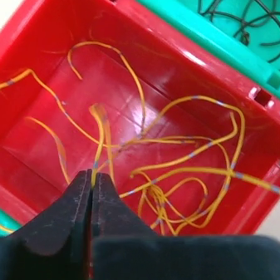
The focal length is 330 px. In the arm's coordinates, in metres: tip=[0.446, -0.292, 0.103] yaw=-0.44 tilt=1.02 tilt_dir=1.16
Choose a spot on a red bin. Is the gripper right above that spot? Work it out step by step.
Red bin: at (17, 47)
Going straight down, the gripper lands at: (104, 180)
Gap right in the image ≈ -0.039 m
Gap up in the image ≈ 0.067 m
Image right, in the arm's axes = (cos(yaw), sin(yaw)) = (cos(-0.44), sin(-0.44)) = (0.905, -0.426)
Image up, in the arm's axes = (-sin(yaw), cos(yaw)) = (0.426, 0.905)
Move = gap right * image right + gap up * image up = -0.039 * (0.905, -0.426) + 0.067 * (0.426, 0.905) = (-0.007, 0.077) m
New position = tip + move = (0.446, -0.292) + (-0.007, 0.077) = (0.439, -0.215) m
Distance to move = sqrt((-0.007)^2 + 0.077^2) = 0.077 m
Lined up (within 0.02 m)? 0.077 >= 0.02, so no
